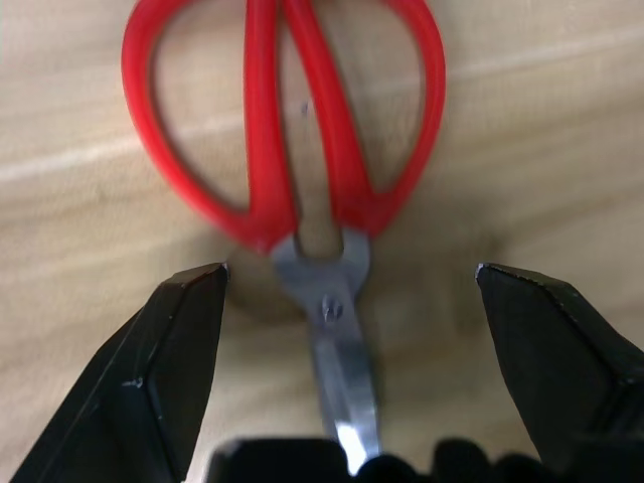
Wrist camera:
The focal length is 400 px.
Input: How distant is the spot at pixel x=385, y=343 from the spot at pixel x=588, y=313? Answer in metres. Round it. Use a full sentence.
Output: A string stretched from the spot at pixel x=588, y=313 to the spot at pixel x=385, y=343 would measure 0.05 metres.
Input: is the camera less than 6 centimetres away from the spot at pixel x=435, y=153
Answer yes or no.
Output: no
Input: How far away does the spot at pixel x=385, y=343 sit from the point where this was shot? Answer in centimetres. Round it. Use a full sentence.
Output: The camera is separated from the spot at pixel x=385, y=343 by 11 centimetres.
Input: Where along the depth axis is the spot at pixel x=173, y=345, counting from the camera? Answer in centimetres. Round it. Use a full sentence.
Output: The distance from the camera to the spot at pixel x=173, y=345 is 7 centimetres.
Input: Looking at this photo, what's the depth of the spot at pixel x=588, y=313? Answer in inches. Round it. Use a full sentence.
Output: In this image, the depth of the spot at pixel x=588, y=313 is roughly 3 inches.
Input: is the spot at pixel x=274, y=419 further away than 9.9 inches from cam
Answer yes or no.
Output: no
